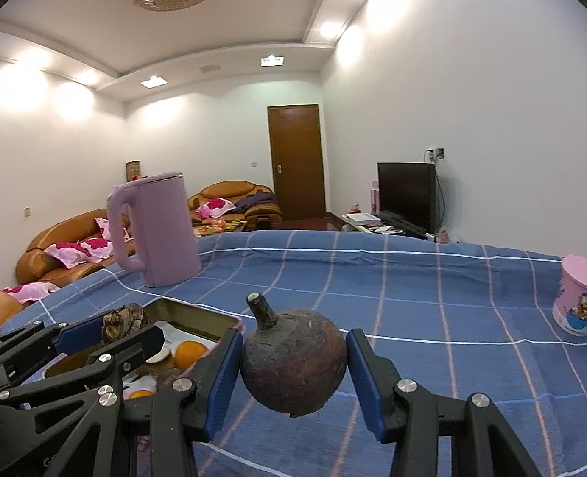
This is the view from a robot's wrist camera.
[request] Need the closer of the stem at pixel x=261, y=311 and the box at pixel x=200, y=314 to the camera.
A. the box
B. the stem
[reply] B
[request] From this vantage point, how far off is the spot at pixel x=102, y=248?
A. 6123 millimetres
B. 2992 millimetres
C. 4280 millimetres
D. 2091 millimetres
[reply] D
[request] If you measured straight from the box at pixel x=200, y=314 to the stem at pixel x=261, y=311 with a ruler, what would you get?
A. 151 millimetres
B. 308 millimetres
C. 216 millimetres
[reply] C
